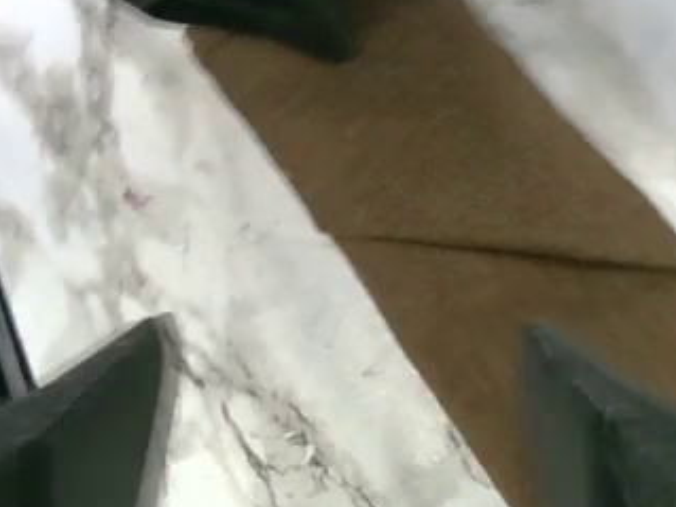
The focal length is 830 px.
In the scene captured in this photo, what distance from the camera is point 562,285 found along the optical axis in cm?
23.1

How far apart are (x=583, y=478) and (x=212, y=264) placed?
23.6 centimetres

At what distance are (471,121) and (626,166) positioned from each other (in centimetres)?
5.1

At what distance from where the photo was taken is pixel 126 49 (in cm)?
36.0

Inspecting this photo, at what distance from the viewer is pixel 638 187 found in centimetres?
25.3

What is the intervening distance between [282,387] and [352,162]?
0.276ft

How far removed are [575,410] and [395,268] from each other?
164 millimetres

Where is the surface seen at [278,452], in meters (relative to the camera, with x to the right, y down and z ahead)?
(-0.021, 0.070, 0.294)

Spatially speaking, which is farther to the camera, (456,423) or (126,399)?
(456,423)

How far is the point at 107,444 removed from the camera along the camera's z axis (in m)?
0.113

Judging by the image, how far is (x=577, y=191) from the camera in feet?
0.774

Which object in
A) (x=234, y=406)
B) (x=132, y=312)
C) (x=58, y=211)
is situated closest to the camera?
(x=234, y=406)

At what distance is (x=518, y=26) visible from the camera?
0.922ft

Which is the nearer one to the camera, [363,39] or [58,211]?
[363,39]

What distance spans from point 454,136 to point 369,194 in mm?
34

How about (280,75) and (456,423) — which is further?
(280,75)

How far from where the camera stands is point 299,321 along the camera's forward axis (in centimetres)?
29.9

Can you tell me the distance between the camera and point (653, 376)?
20.4 centimetres

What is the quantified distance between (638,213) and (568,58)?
67 mm

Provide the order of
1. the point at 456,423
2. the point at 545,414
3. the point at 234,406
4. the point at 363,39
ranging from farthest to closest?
the point at 234,406, the point at 363,39, the point at 456,423, the point at 545,414

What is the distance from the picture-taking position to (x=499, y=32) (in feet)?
0.918

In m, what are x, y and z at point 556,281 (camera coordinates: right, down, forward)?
(0.062, 0.008, 0.233)

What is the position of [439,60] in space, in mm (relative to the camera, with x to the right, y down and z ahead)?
(33, -62, 266)
